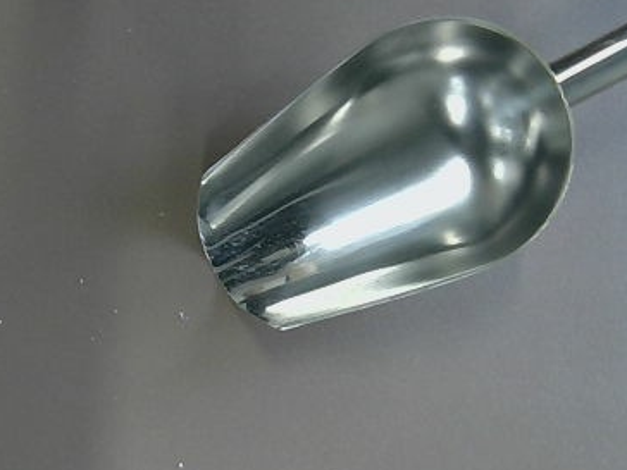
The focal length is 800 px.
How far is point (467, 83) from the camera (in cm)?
31.1
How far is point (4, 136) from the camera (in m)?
0.331
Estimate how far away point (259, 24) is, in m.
0.337
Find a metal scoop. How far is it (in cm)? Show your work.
Position in the image: (421, 160)
Edges: (438, 21), (558, 200)
Size in the image = sqrt((558 - 438)^2 + (200 - 21)^2) = 216 px
Physical size ≈ 8.2 cm
Distance from the camera = focal length * physical size / size in the image = 800 * 8.2 / 216 = 30.4 cm
